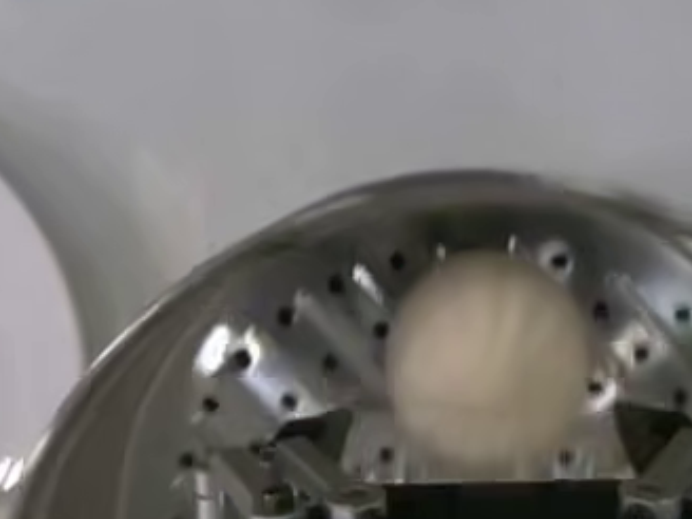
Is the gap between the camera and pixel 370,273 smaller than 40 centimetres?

yep

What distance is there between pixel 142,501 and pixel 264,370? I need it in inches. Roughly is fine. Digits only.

3

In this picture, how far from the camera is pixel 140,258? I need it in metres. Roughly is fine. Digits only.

0.43

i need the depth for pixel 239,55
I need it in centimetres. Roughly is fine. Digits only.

41

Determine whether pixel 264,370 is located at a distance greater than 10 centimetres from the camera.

yep

